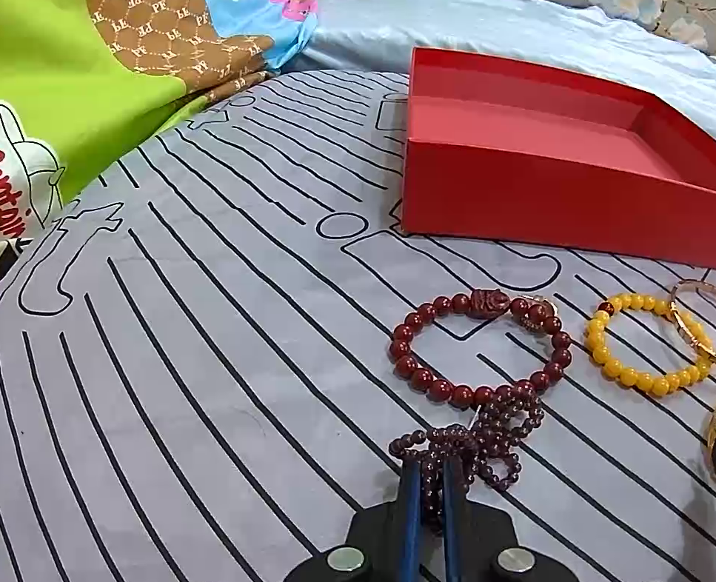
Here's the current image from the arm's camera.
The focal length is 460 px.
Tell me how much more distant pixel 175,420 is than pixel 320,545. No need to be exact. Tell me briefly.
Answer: Something like 31 millimetres.
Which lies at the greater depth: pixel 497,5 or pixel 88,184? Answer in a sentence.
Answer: Pixel 497,5 is deeper.
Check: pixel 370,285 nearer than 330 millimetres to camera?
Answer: Yes
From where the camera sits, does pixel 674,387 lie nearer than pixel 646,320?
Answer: Yes
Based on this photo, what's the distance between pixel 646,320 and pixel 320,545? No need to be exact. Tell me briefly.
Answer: Roughly 171 millimetres.
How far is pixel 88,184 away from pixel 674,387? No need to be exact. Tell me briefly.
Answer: Somewhere around 365 millimetres.
